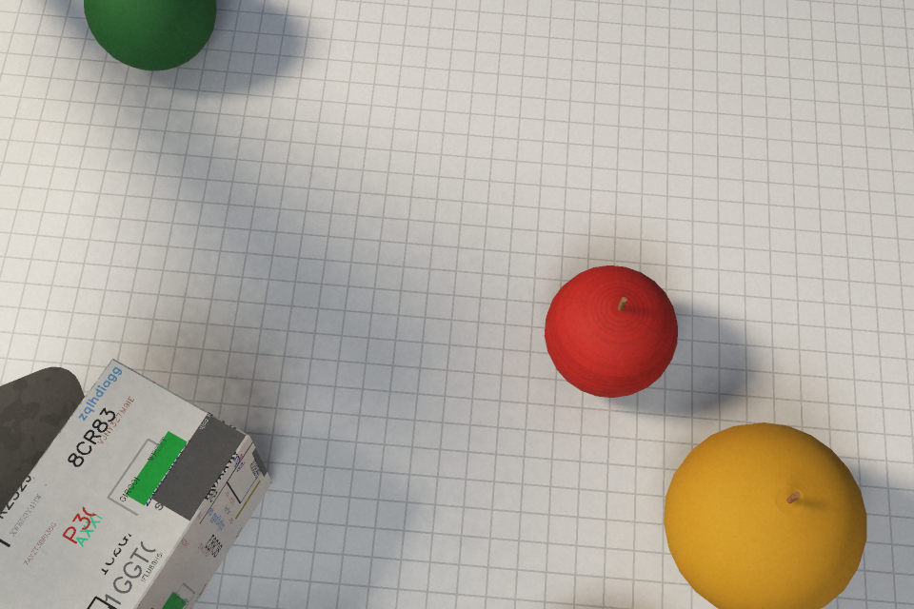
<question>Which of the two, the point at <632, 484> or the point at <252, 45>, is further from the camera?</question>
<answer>The point at <252, 45></answer>
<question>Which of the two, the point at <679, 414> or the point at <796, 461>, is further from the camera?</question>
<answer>The point at <679, 414></answer>
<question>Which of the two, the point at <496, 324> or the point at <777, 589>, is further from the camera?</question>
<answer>The point at <496, 324></answer>
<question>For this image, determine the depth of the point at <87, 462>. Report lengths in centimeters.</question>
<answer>Approximately 45.9 cm</answer>
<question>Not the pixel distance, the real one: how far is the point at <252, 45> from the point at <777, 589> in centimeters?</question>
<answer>Approximately 38.9 cm</answer>
